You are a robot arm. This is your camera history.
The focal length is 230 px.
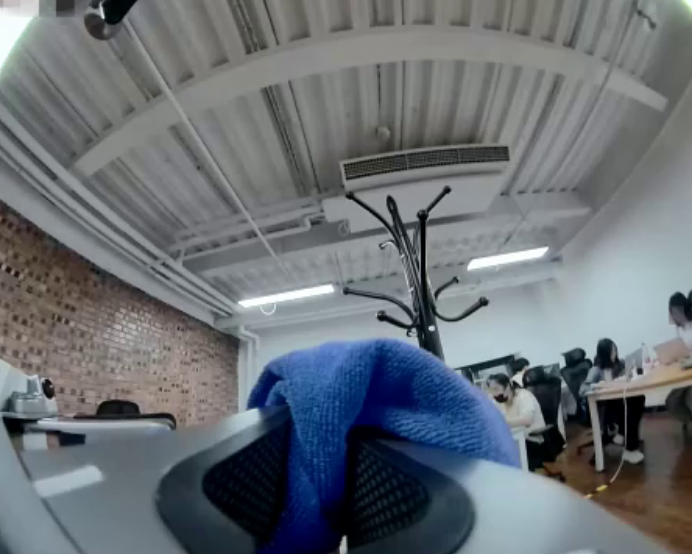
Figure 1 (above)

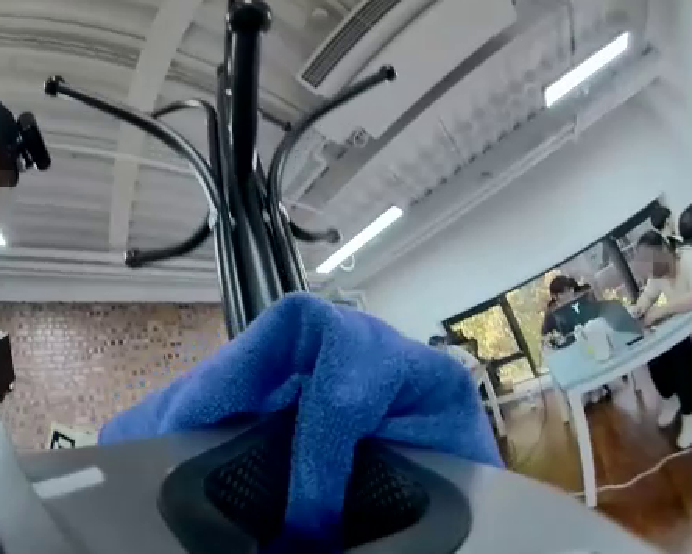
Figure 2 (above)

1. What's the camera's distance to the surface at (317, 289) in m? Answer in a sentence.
The camera is 3.69 m from the surface at (317, 289).
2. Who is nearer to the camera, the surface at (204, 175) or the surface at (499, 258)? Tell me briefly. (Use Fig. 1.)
Looks like the surface at (204, 175).
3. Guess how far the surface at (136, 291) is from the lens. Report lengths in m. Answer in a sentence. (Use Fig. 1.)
It's about 1.94 m away.
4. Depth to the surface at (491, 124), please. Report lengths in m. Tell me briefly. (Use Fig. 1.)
Close to 1.64 m.
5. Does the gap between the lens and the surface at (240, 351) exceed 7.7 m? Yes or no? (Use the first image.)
No
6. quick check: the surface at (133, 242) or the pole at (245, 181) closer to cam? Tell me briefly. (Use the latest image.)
Looks like the pole at (245, 181).
